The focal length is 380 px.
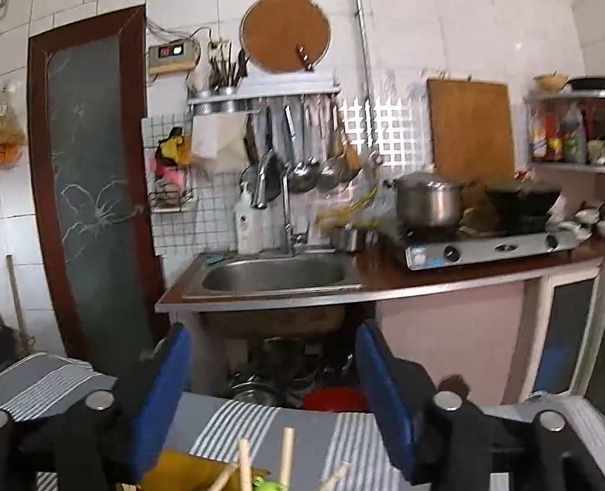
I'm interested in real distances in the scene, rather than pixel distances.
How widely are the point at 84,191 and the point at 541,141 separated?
213.2cm

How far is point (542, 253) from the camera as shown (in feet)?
3.674

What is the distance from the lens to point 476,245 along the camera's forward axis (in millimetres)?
1075

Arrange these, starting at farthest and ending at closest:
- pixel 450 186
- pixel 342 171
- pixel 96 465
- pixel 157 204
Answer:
pixel 342 171 > pixel 157 204 > pixel 450 186 > pixel 96 465

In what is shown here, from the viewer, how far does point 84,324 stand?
1625mm

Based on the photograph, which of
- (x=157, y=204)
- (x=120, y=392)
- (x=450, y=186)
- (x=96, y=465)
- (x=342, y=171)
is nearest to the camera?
(x=96, y=465)

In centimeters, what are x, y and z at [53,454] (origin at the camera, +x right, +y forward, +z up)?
(-5.5, 6.1, -4.9)

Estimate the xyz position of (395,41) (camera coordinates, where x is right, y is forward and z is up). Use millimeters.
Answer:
(414, 1397, 867)

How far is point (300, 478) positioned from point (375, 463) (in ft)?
0.304

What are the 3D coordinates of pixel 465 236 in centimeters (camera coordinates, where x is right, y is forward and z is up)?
(53.9, 115.1, 2.7)

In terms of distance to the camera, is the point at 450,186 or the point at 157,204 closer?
the point at 450,186

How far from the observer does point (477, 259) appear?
3.519 ft

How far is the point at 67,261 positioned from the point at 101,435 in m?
1.831

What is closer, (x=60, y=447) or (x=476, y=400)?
(x=60, y=447)

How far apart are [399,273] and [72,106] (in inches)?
60.53

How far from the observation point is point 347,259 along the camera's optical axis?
1324 millimetres

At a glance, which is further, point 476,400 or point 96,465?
point 476,400

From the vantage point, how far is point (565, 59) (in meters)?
1.446

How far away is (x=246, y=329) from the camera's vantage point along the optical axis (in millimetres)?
1101

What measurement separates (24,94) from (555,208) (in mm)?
2525

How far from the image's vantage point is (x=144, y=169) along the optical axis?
4.780 ft

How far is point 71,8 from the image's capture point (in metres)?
1.252

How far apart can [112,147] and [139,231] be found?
0.393 m
